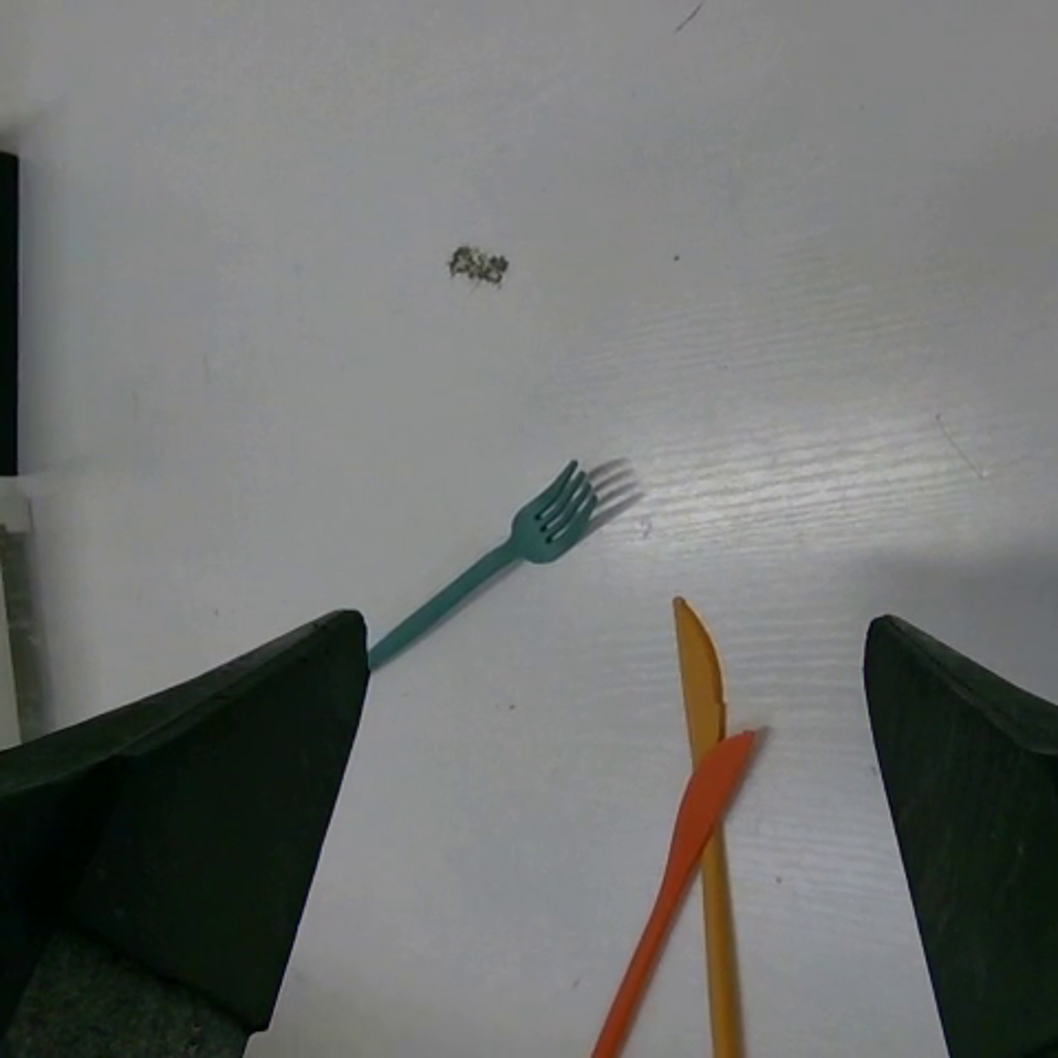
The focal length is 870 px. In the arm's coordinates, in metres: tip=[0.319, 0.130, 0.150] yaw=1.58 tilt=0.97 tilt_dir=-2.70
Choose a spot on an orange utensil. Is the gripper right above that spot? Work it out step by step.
Orange utensil: at (710, 787)
Spot straight below the gripper: (860, 579)
Error right in the picture ≈ -0.049 m
Error up in the picture ≈ -0.072 m
Picture right, in the arm's axes = (cos(yaw), sin(yaw)) = (cos(1.58), sin(1.58)) = (-0.009, 1.000)
Picture up, in the arm's axes = (-sin(yaw), cos(yaw)) = (-1.000, -0.009)
Move = error right × picture right + error up × picture up = -0.049 × (-0.009, 1.000) + (-0.072) × (-1.000, -0.009) = (0.072, -0.048) m
Goal = tip + move = (0.319, 0.130) + (0.072, -0.048) = (0.391, 0.082) m
Length of the move = √(0.072² + (-0.048)²) = 0.087 m
Lined up (within 0.02 m)? 0.087 ≥ 0.02, so no
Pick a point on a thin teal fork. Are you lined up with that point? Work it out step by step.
Thin teal fork: at (554, 519)
Spot straight below the gripper: (860, 579)
Error right in the picture ≈ -0.112 m
Error up in the picture ≈ 0.017 m
Picture right, in the arm's axes = (cos(yaw), sin(yaw)) = (cos(1.58), sin(1.58)) = (-0.009, 1.000)
Picture up, in the arm's axes = (-sin(yaw), cos(yaw)) = (-1.000, -0.009)
Move = error right × picture right + error up × picture up = -0.112 × (-0.009, 1.000) + 0.017 × (-1.000, -0.009) = (-0.016, -0.112) m
Goal = tip + move = (0.319, 0.130) + (-0.016, -0.112) = (0.303, 0.018) m
Length of the move = √((-0.016)² + (-0.112)²) = 0.113 m
Lined up (within 0.02 m)? 0.113 ≥ 0.02, so no
